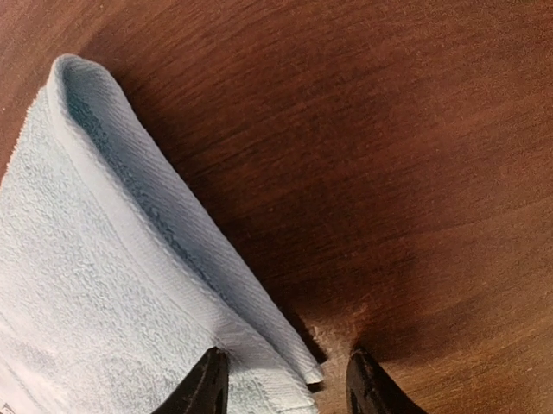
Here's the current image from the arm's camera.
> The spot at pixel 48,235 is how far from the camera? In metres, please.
Approx. 0.095 metres.
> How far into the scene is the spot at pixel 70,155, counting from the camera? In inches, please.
Approx. 3.1 inches.
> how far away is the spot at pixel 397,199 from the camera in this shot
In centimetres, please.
Approx. 7.7 centimetres.
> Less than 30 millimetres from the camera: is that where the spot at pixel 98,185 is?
No.
